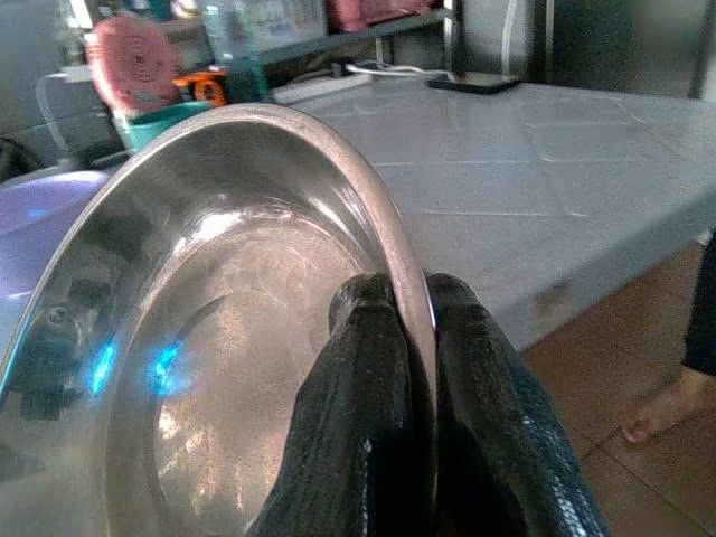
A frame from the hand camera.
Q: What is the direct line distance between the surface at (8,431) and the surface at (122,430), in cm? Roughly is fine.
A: Straight-line distance, the surface at (8,431) to the surface at (122,430): 3 centimeters.
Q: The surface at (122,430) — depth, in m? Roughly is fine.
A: Along the camera's viewing axis, the surface at (122,430) is 0.16 meters out.
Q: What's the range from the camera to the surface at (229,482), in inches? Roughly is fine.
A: The range from the camera to the surface at (229,482) is 5 inches.
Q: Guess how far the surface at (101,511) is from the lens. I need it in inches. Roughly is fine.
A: The surface at (101,511) is at a depth of 6 inches.
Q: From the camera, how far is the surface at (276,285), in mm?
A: The depth of the surface at (276,285) is 140 millimeters.
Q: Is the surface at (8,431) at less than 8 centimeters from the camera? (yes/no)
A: No.
